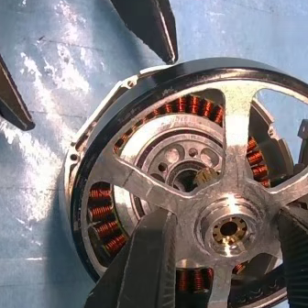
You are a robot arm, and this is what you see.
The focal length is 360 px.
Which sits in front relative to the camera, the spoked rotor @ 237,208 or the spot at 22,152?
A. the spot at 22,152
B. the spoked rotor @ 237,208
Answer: B
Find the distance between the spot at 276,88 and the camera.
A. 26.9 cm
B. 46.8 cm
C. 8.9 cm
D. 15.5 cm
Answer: C
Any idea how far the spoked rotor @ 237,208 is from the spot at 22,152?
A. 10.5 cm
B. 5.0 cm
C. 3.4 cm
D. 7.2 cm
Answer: A
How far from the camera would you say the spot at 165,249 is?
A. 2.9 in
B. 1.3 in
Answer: A
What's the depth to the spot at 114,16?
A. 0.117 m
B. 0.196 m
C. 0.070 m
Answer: B
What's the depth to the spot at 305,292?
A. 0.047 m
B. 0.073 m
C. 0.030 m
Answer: B
